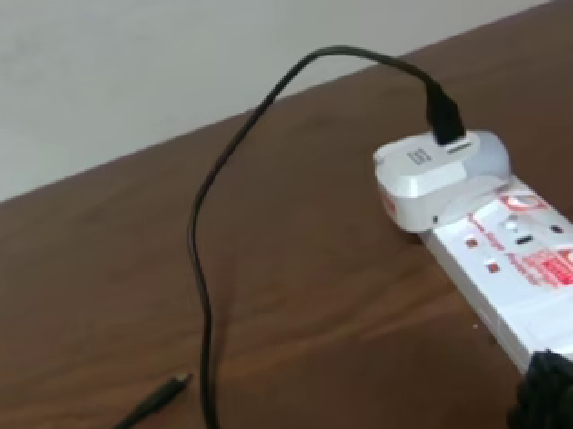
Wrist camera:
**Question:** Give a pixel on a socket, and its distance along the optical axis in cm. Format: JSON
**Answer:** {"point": [533, 251], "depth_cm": 30.5}

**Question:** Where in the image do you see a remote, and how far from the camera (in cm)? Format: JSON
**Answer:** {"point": null, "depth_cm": null}

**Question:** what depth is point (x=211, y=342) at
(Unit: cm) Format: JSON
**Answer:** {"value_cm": 35.1}

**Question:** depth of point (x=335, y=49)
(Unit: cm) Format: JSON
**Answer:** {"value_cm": 61.1}

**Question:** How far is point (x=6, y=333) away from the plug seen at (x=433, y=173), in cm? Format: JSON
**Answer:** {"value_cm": 32.1}

